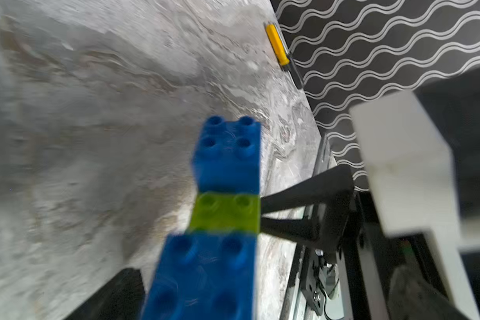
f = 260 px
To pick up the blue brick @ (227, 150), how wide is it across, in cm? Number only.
3.1
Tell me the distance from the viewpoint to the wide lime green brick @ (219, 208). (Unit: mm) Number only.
120
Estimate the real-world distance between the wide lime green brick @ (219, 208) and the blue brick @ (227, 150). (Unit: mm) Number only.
26
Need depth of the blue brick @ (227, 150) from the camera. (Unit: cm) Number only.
12.6
